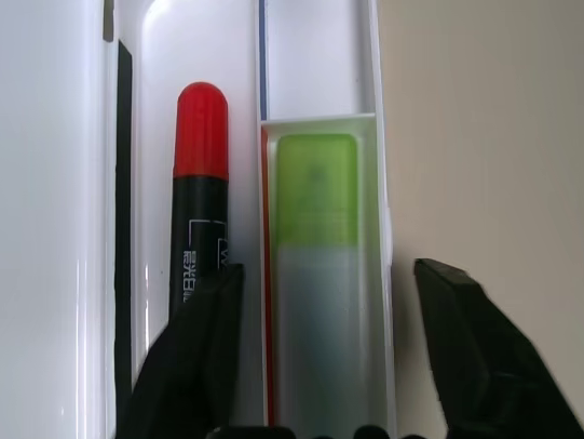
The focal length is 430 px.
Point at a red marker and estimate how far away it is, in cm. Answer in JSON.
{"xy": [200, 151], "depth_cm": 13.3}
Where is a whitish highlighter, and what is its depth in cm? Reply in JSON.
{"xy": [316, 270], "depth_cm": 12.9}
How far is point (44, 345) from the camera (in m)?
0.12
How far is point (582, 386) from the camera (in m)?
0.13
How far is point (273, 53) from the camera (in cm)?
14.1
